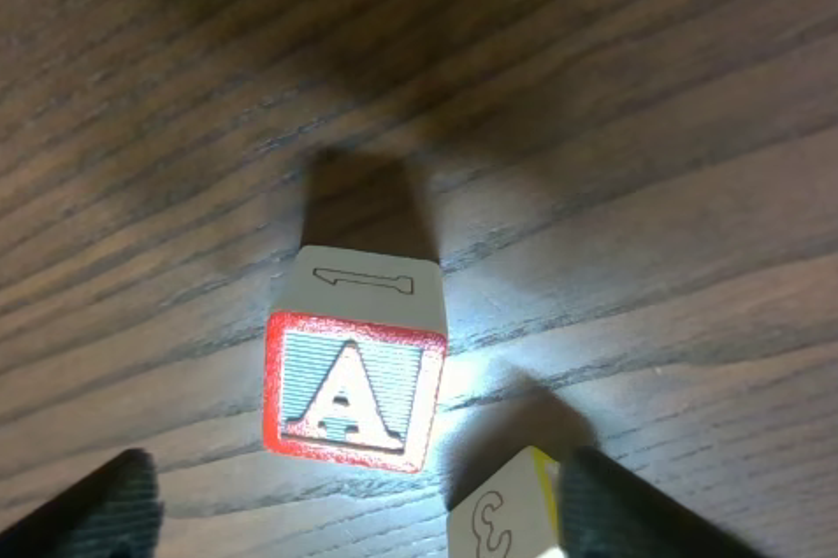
The cube at (357, 334) has a width of 1.1 in.
